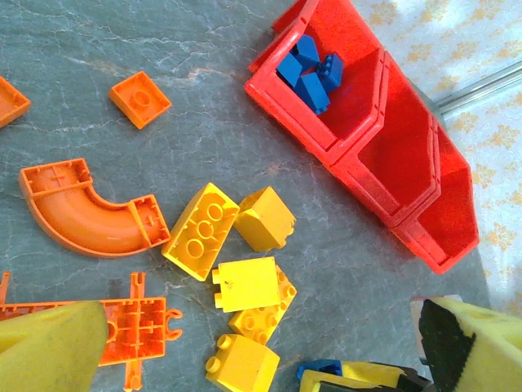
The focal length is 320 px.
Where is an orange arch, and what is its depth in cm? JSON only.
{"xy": [93, 226], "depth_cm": 18.5}
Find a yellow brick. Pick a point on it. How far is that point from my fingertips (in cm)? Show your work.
Where the fingertips would meet: at (261, 315), depth ≈ 9.4 cm
Yellow brick: at (265, 220), depth ≈ 24.6 cm
Ahead = object depth - fingertip depth = 24.6 - 9.4 = 15.2 cm
Right of the fingertips ≈ 0.5 cm
Down from the fingertips ≈ -1.6 cm
Straight-line distance = √(ahead² + right² + down²) = √(15.2² + 0.5² + (-1.6)²) = 15.3 cm
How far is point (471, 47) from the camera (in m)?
0.652
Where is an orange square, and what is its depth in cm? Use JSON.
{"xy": [136, 95], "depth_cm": 23.1}
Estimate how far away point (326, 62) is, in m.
0.401
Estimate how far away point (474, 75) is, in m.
0.724
